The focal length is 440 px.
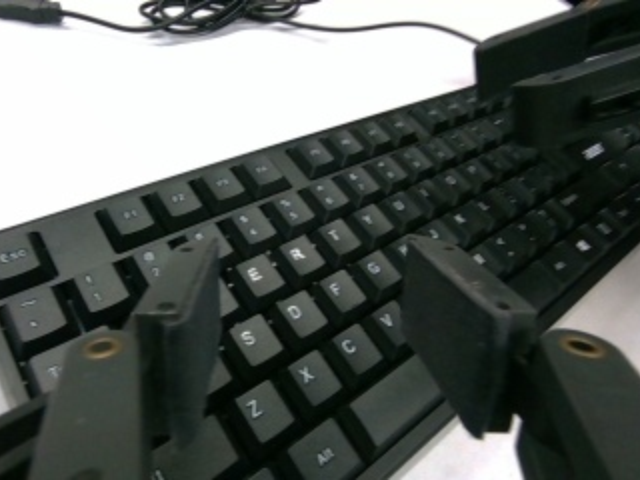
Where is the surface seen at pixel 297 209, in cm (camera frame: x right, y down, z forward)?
(-0.9, -1.2, 17.1)

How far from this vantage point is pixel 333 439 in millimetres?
127

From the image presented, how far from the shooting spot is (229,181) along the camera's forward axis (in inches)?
6.62

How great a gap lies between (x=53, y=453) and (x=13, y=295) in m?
0.099

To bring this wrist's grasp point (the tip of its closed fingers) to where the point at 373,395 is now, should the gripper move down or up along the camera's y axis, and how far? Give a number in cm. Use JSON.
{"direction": "down", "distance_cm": 4.1}

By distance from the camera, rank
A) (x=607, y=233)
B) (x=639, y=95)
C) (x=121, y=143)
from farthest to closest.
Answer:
(x=607, y=233), (x=121, y=143), (x=639, y=95)

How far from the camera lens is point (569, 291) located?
20.1cm

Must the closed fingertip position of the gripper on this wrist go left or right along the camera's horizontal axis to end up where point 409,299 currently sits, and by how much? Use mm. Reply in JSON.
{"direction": "right", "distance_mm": 23}

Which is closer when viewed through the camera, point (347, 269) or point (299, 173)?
point (347, 269)

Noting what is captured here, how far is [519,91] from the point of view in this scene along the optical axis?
15.0 cm

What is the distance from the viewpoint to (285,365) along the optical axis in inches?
5.48

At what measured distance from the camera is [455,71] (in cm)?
33.2

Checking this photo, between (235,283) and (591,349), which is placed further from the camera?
(235,283)

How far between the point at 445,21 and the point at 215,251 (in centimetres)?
36.5

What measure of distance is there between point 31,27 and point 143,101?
0.270ft

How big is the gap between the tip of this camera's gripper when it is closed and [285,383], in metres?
0.042

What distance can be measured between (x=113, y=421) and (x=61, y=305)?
87 millimetres

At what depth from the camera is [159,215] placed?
0.154 m

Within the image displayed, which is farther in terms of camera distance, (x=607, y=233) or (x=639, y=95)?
(x=607, y=233)

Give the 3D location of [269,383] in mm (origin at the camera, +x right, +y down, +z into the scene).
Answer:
(-16, 43, 129)

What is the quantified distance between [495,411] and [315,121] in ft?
0.649

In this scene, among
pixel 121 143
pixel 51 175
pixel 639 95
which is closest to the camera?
pixel 639 95

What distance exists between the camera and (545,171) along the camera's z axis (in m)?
0.245

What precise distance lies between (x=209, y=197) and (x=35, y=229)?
0.060 meters

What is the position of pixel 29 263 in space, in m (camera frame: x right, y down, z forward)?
(-0.089, 0.007, 0.125)

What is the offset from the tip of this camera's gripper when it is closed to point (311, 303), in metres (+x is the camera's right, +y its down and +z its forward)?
(-0.002, 0.014, 0.036)

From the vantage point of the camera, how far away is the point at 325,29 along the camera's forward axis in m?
0.300
